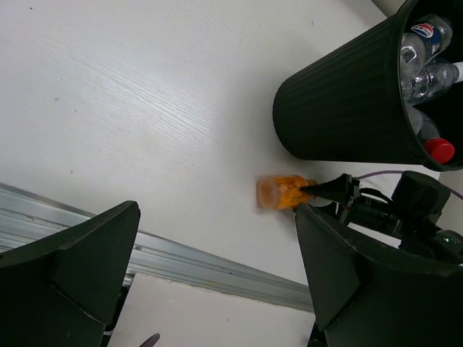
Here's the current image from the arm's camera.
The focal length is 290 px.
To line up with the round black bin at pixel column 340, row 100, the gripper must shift right.
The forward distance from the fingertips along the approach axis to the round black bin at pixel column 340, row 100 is 26 cm.
